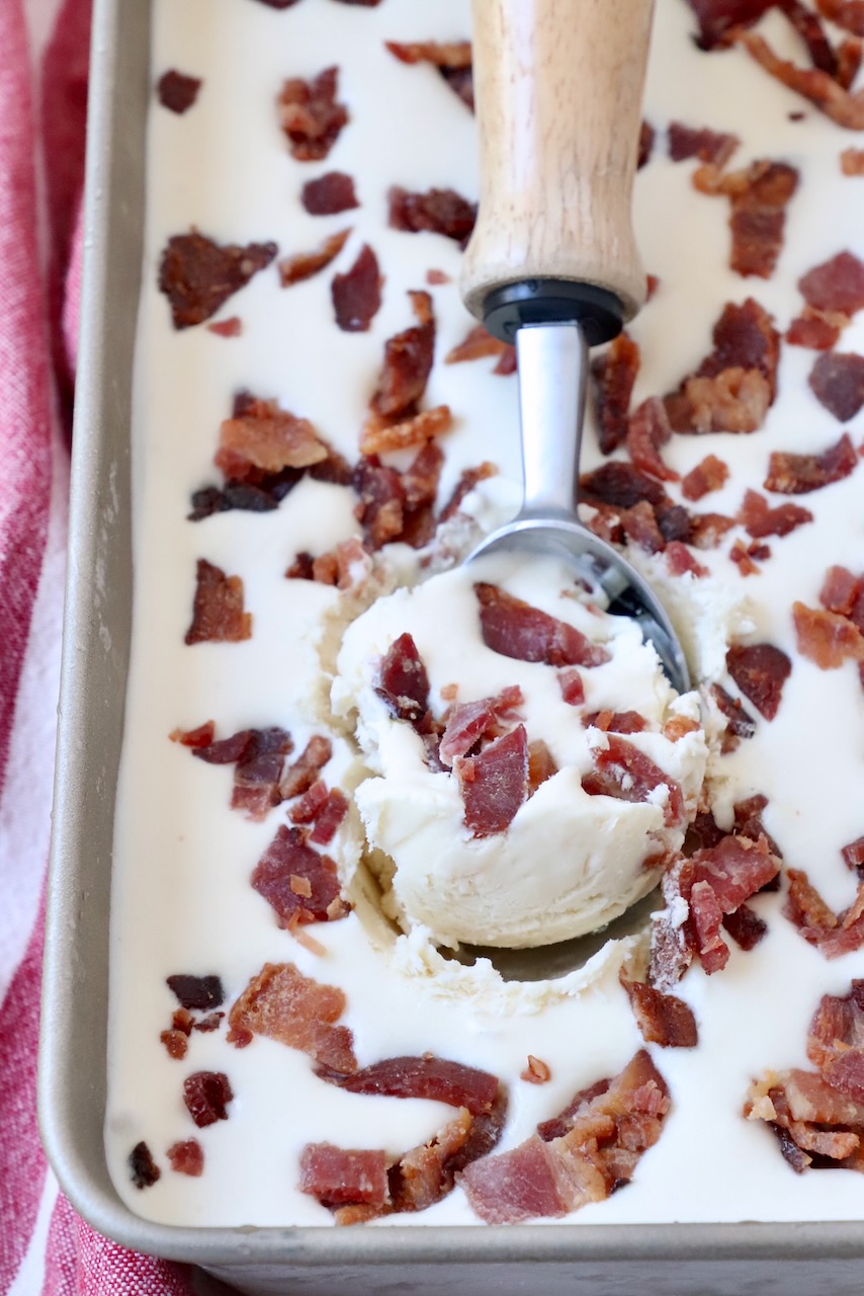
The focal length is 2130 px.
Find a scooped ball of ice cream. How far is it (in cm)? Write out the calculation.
Pixel: (514, 753)
Endpoints: (444, 574), (588, 928)
Span in pixels = √((588 − 444)² + (928 − 574)²) = 382 px
Real span ≈ 6.2 cm
Distance = focal length × real span / span in pixels = 2130 × 6.2 / 382 = 34.6 cm
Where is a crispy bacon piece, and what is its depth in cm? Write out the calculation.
Pixel: (574, 1151)
Endpoints: (479, 1213), (668, 1091)
Span in pixels = √((668 − 479)² + (1213 − 1091)²) = 225 px
Real span ≈ 3.4 cm
Distance = focal length × real span / span in pixels = 2130 × 3.4 / 225 = 32.2 cm
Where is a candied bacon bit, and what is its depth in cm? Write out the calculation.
Pixel: (421, 1081)
Endpoints: (315, 1070), (497, 1088)
Span in pixels = √((497 − 315)² + (1088 − 1070)²) = 183 px
Real span ≈ 2.8 cm
Distance = focal length × real span / span in pixels = 2130 × 2.8 / 183 = 32.6 cm
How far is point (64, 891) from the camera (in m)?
0.327
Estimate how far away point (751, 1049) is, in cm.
33.0
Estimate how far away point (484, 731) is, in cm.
34.4
